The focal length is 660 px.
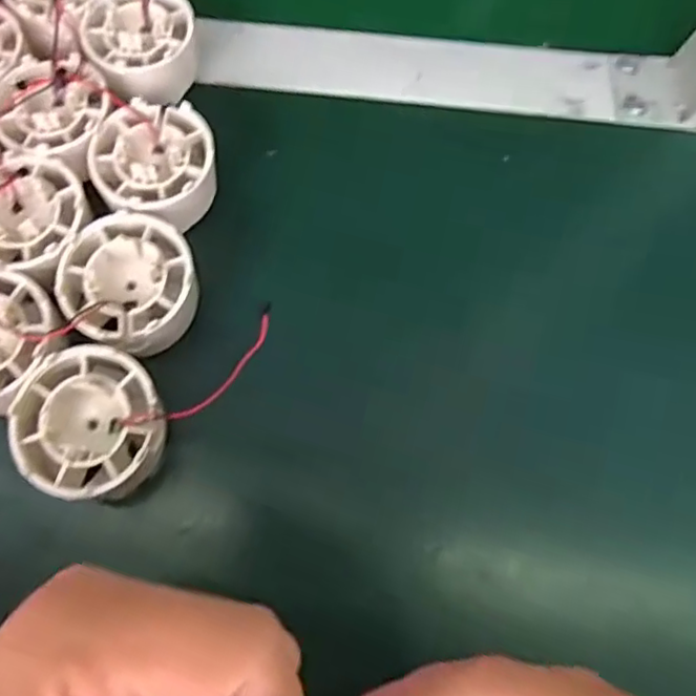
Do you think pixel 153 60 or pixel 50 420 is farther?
pixel 153 60

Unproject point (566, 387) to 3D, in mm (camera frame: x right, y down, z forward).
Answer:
(124, 20, 426)

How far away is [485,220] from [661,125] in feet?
0.353

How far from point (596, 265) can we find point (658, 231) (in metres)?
0.036

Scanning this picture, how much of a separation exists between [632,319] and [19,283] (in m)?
0.326

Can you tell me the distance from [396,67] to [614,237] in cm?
16.0

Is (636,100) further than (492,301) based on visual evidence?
No

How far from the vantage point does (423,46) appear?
32.9 cm

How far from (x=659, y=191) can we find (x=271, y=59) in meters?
0.220

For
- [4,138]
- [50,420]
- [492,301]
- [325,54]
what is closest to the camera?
[50,420]

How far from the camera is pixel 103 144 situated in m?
0.258

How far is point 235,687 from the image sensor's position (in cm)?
12.5

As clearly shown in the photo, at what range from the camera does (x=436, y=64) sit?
1.083 ft

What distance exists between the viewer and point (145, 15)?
284mm

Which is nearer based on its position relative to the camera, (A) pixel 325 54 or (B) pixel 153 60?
(B) pixel 153 60

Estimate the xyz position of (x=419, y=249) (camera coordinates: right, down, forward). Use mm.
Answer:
(42, -63, 421)

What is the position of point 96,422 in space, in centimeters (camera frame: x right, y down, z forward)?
(-9.5, 2.8, 24.2)

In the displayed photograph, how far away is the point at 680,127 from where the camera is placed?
336mm

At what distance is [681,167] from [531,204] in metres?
0.075

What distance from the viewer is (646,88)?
0.338m

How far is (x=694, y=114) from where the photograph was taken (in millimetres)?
330

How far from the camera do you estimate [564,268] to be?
413 millimetres

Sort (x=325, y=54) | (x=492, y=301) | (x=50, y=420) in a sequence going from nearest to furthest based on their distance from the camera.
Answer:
1. (x=50, y=420)
2. (x=325, y=54)
3. (x=492, y=301)
